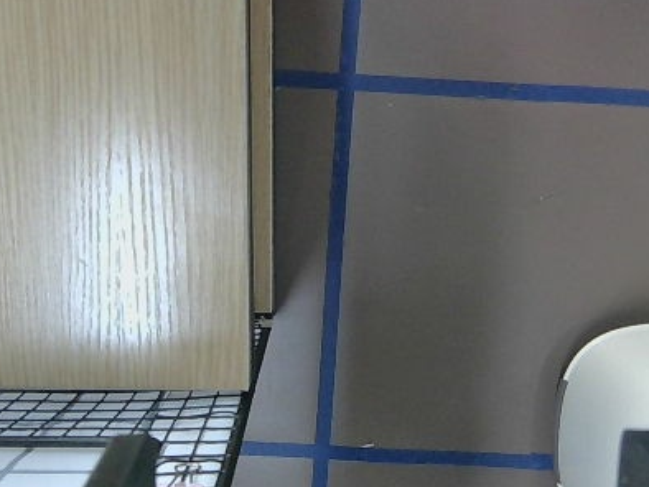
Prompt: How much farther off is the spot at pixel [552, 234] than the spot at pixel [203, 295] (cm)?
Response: 8.8 cm

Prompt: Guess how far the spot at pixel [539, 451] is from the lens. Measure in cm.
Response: 49.1 cm

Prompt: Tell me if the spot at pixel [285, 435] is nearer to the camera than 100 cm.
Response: yes

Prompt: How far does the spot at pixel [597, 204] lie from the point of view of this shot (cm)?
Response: 47.9 cm

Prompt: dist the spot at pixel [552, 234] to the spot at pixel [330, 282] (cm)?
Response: 14.2 cm

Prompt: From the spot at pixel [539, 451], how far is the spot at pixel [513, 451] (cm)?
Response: 1.7 cm

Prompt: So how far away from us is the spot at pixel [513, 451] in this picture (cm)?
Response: 49.1 cm

